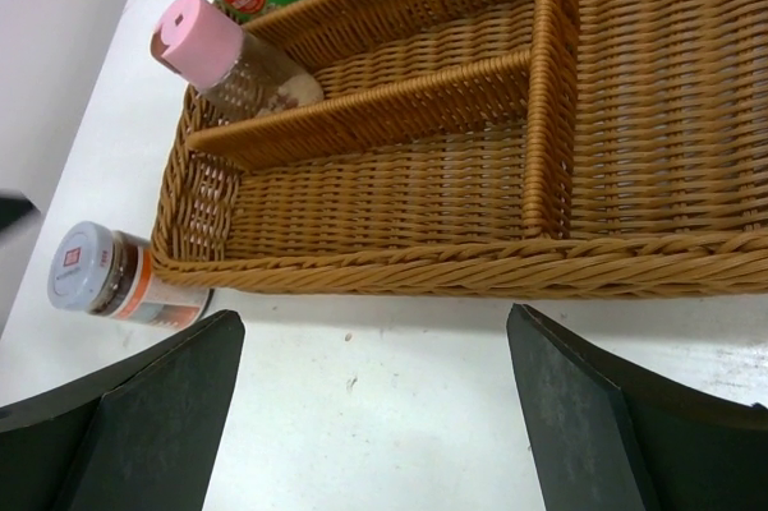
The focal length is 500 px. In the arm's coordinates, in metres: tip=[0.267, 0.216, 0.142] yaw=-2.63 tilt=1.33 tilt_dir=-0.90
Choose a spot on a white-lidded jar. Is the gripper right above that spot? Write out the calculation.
White-lidded jar: at (102, 275)
Where the gripper would land: (521, 374)
Gap right in the image ≈ -0.238 m
Gap up in the image ≈ 0.078 m
Image right, in the arm's axes = (cos(yaw), sin(yaw)) = (cos(-2.63), sin(-2.63)) = (-0.872, -0.490)
Image up, in the arm's axes = (-sin(yaw), cos(yaw)) = (0.490, -0.872)
Move = gap right × image right + gap up × image up = -0.238 × (-0.872, -0.490) + 0.078 × (0.490, -0.872) = (0.246, 0.049) m
Goal = tip + move = (0.267, 0.216) + (0.246, 0.049) = (0.513, 0.265) m
Length of the move = √(0.246² + 0.049²) = 0.251 m
Lined up (within 0.02 m)? 0.251 ≥ 0.02, so no
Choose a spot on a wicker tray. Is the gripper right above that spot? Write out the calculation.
Wicker tray: at (683, 162)
Where the gripper would land: (521, 374)
Gap right in the image ≈ 0.088 m
Gap up in the image ≈ 0.080 m
Image right, in the arm's axes = (cos(yaw), sin(yaw)) = (cos(-2.63), sin(-2.63)) = (-0.872, -0.490)
Image up, in the arm's axes = (-sin(yaw), cos(yaw)) = (0.490, -0.872)
Move = gap right × image right + gap up × image up = 0.088 × (-0.872, -0.490) + 0.080 × (0.490, -0.872) = (-0.038, -0.113) m
Goal = tip + move = (0.267, 0.216) + (-0.038, -0.113) = (0.229, 0.103) m
Length of the move = √((-0.038)² + (-0.113)²) = 0.119 m
Lined up (within 0.02 m)? 0.119 ≥ 0.02, so no
